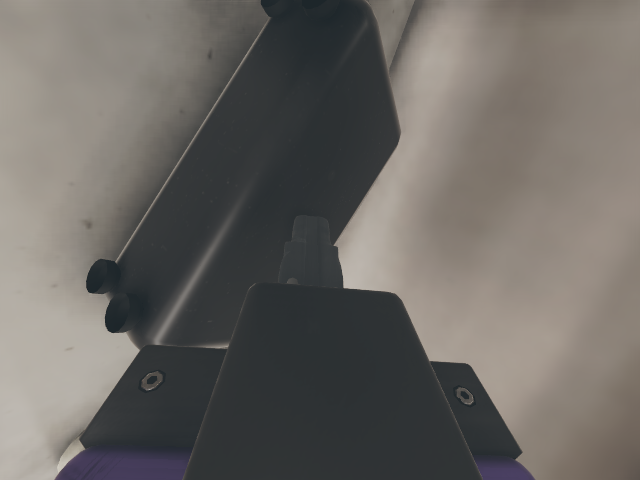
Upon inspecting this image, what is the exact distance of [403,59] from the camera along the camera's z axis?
0.357 metres

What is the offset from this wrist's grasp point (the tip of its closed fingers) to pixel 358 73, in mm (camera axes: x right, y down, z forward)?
(30, -96, -10)

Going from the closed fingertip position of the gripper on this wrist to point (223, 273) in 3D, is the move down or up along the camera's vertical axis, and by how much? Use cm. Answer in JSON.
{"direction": "down", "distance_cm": 2.9}

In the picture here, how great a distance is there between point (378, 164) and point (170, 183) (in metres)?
0.172

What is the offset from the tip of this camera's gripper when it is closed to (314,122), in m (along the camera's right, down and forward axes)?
(0.003, -0.062, -0.016)

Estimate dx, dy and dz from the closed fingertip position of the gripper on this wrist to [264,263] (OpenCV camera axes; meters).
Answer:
(-0.033, 0.025, 0.011)

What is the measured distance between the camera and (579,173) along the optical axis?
25.1cm

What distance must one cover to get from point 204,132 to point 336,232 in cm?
13.3

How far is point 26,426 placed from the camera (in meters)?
0.197

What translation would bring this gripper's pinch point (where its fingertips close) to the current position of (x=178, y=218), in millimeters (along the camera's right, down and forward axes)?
(-81, -5, -12)

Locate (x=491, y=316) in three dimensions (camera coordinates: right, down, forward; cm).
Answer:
(19.7, 8.8, 29.1)

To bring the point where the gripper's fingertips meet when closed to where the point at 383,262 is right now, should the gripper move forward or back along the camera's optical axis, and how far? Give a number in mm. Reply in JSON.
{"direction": "forward", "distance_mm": 200}

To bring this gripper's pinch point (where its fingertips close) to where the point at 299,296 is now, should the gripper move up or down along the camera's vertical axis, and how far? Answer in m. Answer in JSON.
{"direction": "down", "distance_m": 0.019}

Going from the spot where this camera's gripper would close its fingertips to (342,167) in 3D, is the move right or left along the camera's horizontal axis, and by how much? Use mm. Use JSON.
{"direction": "right", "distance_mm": 24}

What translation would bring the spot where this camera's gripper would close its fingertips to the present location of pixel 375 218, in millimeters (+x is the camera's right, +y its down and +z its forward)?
(89, -24, 208)

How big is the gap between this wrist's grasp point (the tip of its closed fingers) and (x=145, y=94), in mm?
141

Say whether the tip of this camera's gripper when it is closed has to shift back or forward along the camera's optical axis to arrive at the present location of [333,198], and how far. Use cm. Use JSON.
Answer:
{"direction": "forward", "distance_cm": 3.9}

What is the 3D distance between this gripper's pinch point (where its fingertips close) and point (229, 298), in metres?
0.072

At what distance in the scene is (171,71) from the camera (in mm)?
174

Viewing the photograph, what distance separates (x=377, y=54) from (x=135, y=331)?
0.227 meters
